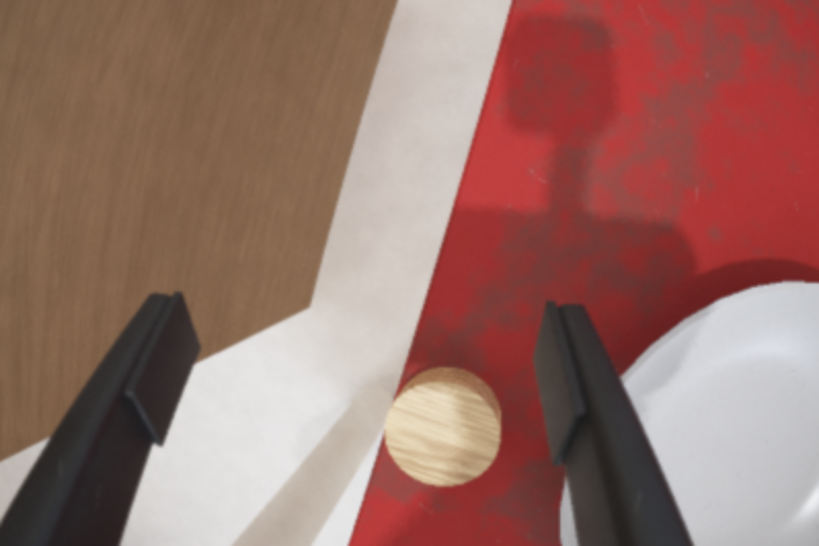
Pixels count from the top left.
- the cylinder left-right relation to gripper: right
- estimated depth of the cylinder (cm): 20.9
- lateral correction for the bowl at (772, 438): right
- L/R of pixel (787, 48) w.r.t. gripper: right
